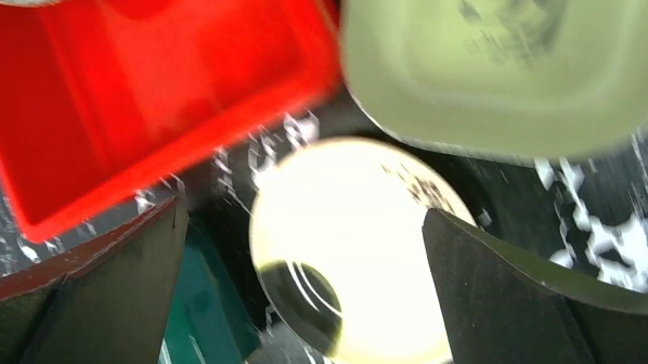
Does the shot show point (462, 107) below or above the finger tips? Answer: Above.
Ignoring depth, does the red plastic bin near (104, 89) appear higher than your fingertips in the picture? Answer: Yes.
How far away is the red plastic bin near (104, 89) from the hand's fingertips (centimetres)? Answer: 28.3 cm.
